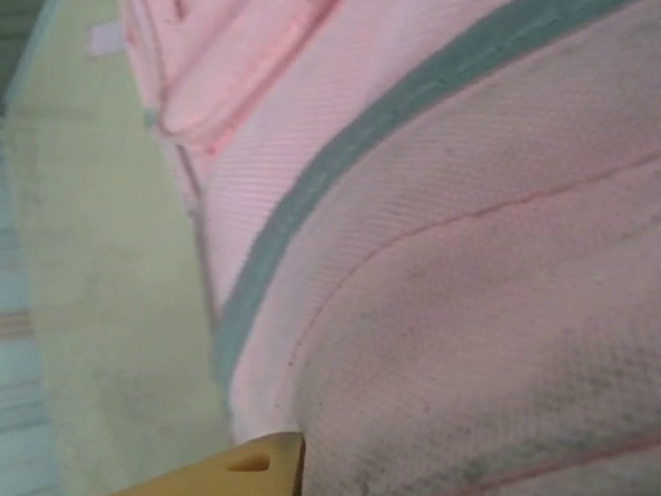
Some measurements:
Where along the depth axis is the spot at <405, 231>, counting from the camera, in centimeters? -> It's about 8 centimeters away.
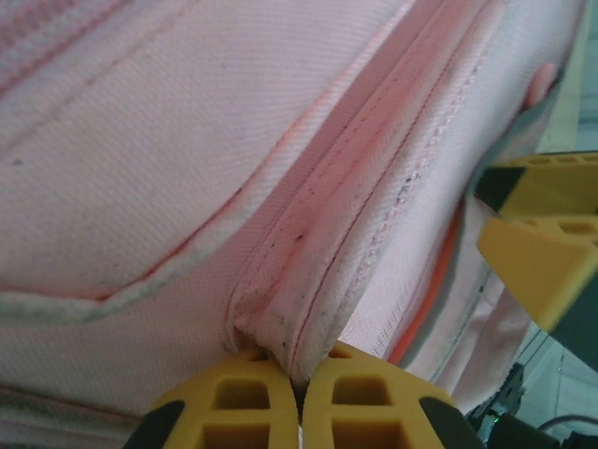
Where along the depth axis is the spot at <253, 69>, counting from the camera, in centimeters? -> It's about 7 centimeters away.
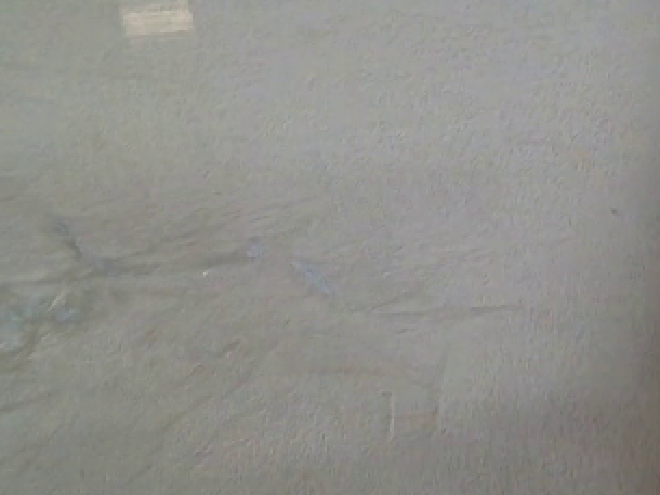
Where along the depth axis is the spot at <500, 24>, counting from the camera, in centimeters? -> It's about 25 centimeters away.
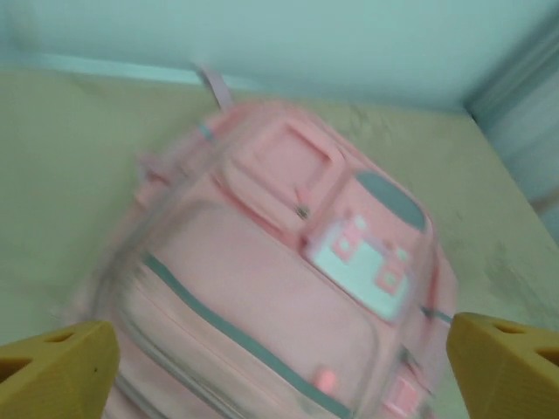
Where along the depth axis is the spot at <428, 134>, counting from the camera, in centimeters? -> It's about 68 centimeters away.
